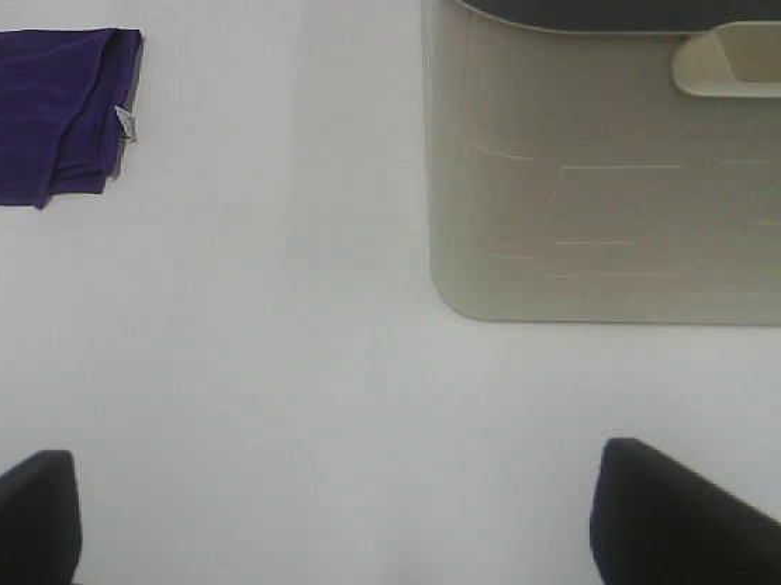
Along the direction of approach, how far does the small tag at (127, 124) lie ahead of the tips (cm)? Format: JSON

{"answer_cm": 40}

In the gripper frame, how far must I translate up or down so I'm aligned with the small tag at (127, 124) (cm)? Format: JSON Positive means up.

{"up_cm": 2}

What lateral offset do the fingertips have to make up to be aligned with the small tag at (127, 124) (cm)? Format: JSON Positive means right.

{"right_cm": -13}

